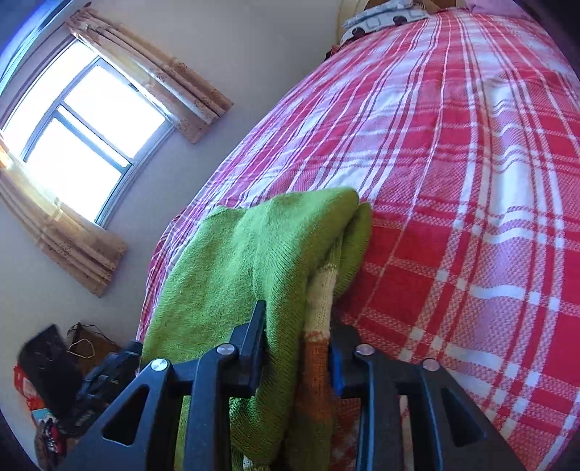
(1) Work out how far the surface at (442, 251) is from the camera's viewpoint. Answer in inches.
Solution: ~4.4 inches
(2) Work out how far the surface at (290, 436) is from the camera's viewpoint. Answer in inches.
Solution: ~3.0 inches
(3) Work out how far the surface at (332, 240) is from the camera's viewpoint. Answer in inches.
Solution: ~4.7 inches
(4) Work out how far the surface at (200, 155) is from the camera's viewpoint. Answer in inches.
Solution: ~50.8 inches
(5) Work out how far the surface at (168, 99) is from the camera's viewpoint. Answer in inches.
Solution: ~39.0 inches
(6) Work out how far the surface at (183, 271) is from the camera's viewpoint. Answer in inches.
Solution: ~7.8 inches
